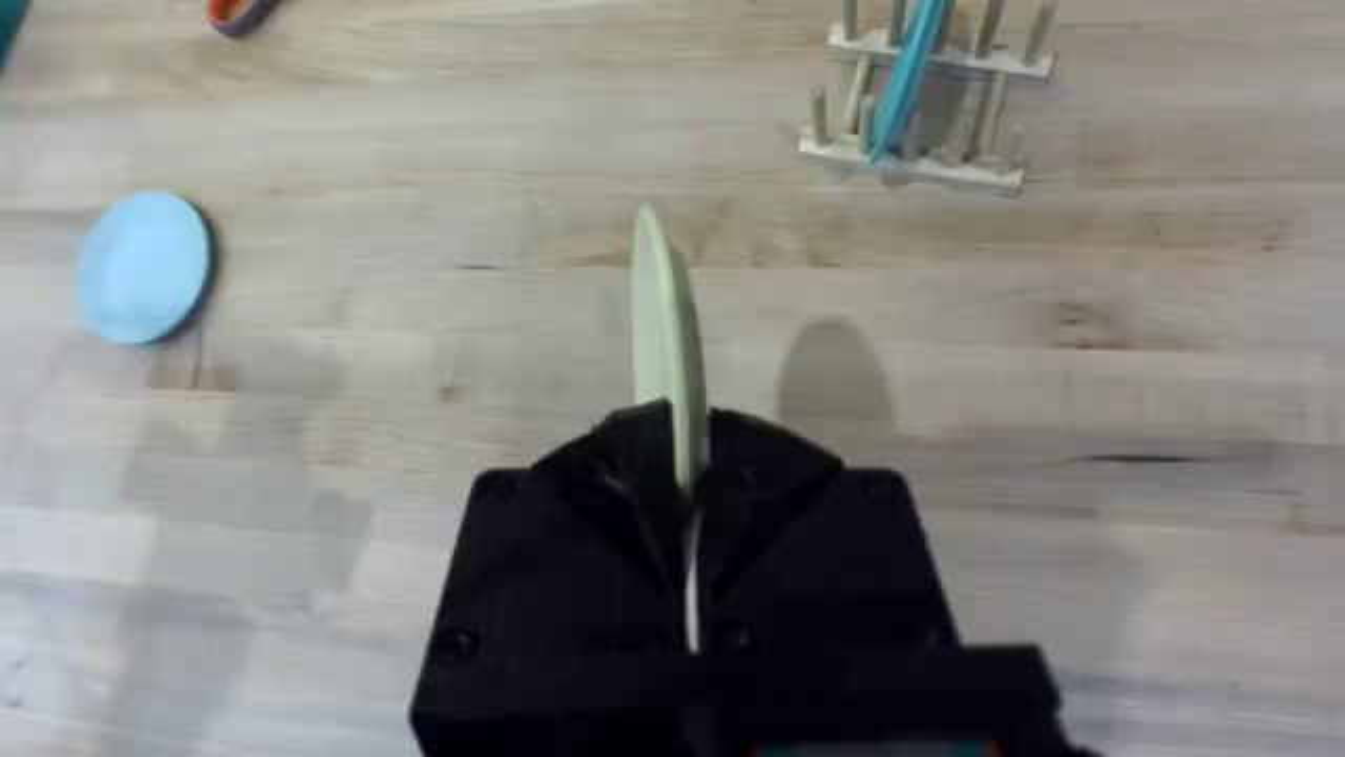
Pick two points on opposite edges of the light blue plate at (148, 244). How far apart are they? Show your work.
True span ~ 11.5 cm
Edges: (145, 194), (145, 343)
Span in pixels = 343 - 194 = 149 px
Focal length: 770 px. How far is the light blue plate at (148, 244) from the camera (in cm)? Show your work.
Distance = focal length * true span / span in pixels = 770 * 11.5 / 149 = 59.4 cm
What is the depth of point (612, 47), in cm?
51.1
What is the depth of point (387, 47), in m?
0.552
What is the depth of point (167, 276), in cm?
55.8
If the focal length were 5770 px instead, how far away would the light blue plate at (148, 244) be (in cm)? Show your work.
Distance = focal length * true span / span in pixels = 5770 * 11.5 / 149 = 445.3 cm
